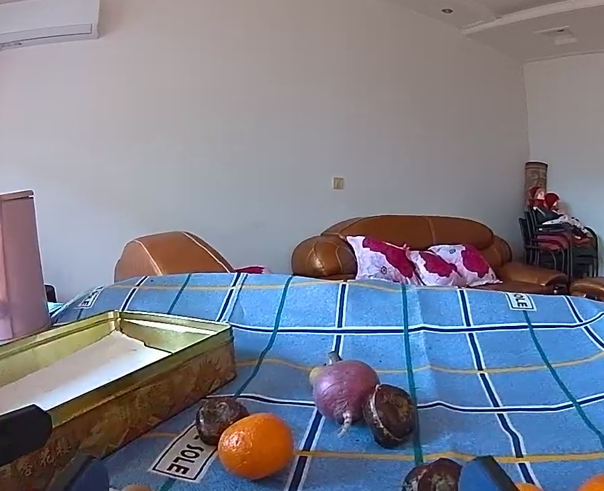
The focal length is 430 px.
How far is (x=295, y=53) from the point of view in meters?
2.940

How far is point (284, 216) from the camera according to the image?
2.967 metres

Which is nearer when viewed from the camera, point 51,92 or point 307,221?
point 51,92

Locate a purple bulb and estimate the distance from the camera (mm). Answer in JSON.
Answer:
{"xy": [343, 390], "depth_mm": 292}

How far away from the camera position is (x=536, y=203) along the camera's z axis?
3734mm

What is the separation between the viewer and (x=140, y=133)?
249.5 centimetres

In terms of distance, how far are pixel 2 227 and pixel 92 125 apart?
2.180 m

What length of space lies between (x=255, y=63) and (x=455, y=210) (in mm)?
2115

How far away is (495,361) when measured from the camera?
0.401 m

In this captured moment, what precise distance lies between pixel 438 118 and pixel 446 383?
362.0cm

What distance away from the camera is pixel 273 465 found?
223 millimetres

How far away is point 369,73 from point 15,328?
325.9 centimetres

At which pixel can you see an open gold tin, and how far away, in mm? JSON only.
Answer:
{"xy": [150, 395], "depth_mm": 298}

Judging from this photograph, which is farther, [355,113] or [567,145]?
[567,145]

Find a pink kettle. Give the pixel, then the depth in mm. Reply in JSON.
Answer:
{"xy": [3, 267], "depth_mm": 490}

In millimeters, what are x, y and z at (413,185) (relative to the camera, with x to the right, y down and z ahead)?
(920, -519, 3465)

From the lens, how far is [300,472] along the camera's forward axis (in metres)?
0.241

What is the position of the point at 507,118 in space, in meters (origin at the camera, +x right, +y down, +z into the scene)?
(2.141, -1.429, 4.030)

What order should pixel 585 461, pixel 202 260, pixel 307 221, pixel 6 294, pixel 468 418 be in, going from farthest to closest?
pixel 307 221 > pixel 202 260 > pixel 6 294 > pixel 468 418 > pixel 585 461

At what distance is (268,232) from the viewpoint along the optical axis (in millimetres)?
2918
